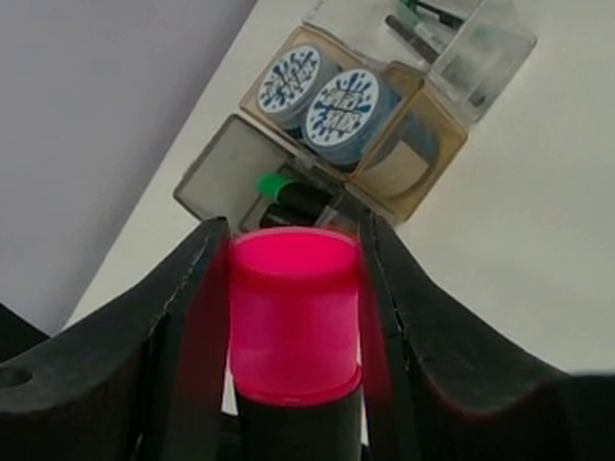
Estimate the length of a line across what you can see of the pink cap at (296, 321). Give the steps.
Physical size ≈ 3.7 cm
Edges: (296, 229), (296, 406)
Size in pixels = 406 - 229 = 177 px
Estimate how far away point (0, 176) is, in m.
0.670
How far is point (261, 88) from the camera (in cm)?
55.3
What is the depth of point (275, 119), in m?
0.531
